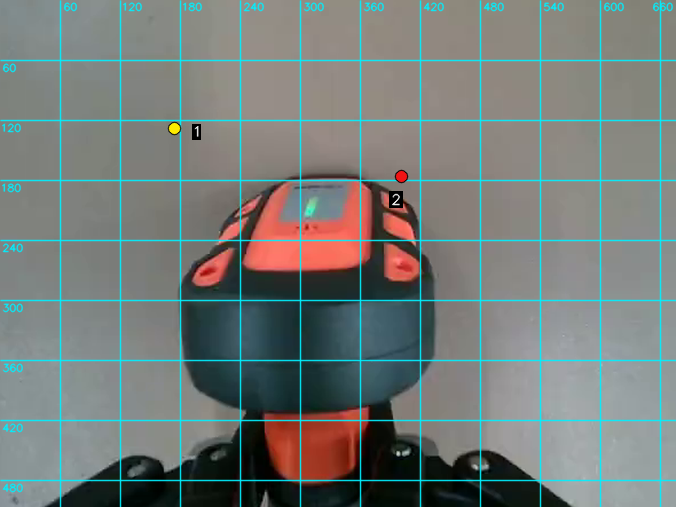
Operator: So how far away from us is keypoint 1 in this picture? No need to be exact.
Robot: 0.19 m from the camera.
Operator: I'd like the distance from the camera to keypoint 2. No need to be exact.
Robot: Looks like 0.18 m.
